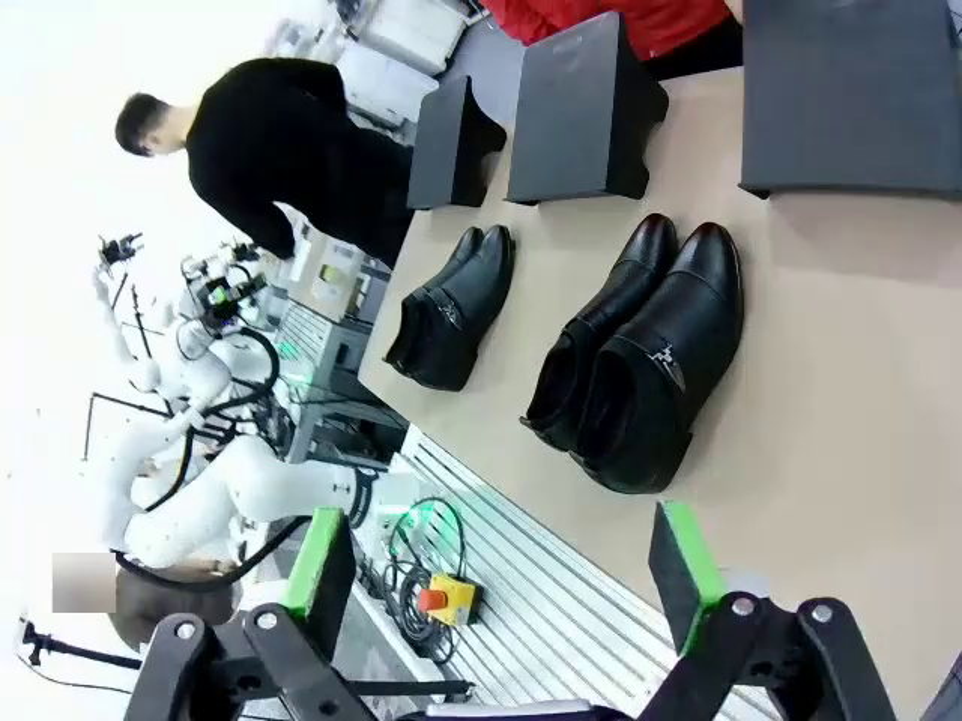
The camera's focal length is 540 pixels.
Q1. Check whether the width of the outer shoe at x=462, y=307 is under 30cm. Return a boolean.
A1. True

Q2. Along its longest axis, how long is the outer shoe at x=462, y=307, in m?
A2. 0.272m.

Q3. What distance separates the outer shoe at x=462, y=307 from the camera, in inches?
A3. 31.5in.

